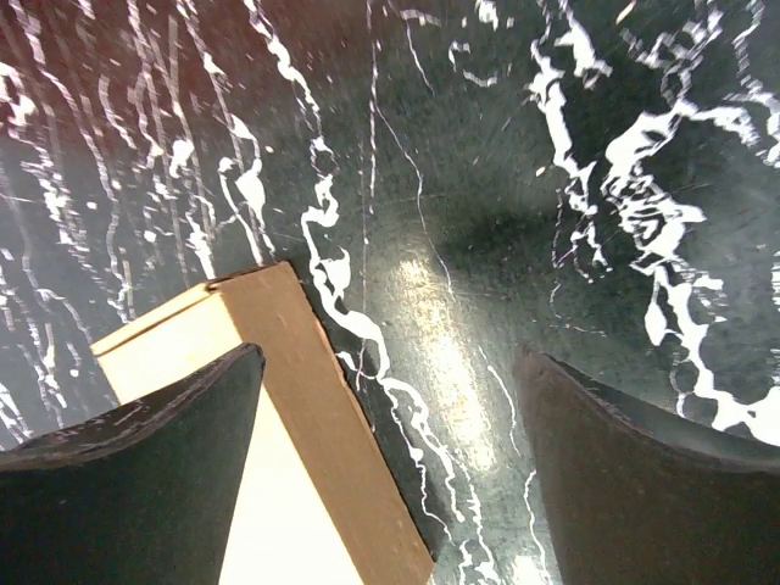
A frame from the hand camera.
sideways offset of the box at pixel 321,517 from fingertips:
left: 3.0 cm
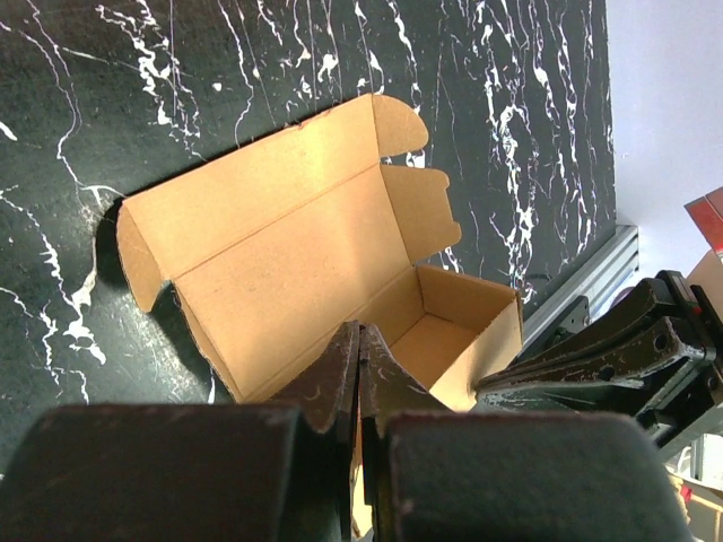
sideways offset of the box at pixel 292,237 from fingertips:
left: 4.6 cm
